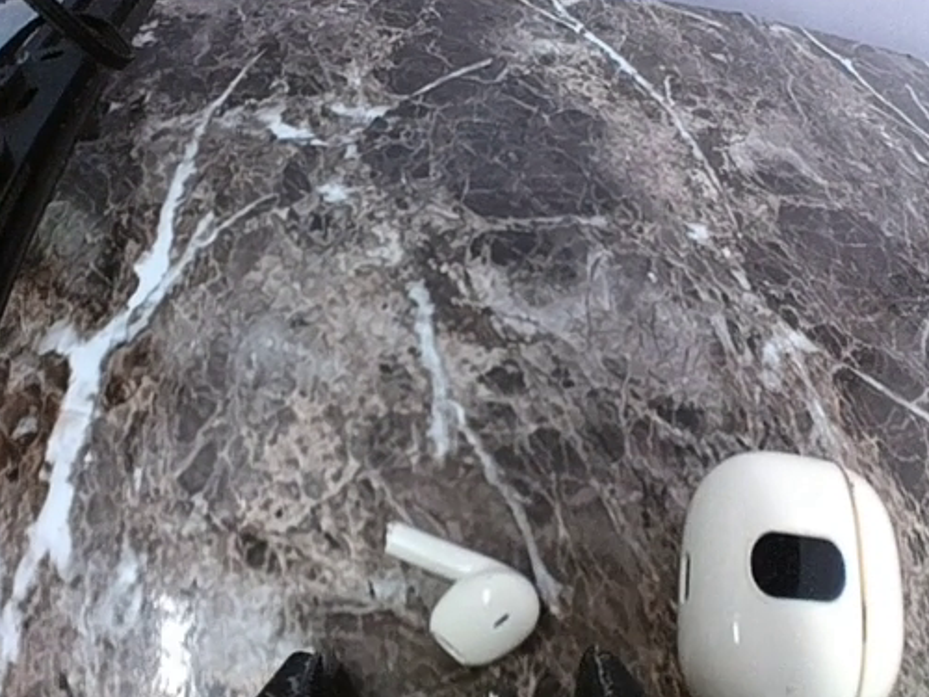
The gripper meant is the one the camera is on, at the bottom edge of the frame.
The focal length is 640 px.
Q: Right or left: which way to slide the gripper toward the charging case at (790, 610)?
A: right
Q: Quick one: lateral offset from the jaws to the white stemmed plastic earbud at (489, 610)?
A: right 0.6 centimetres
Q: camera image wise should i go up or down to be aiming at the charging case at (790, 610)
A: up
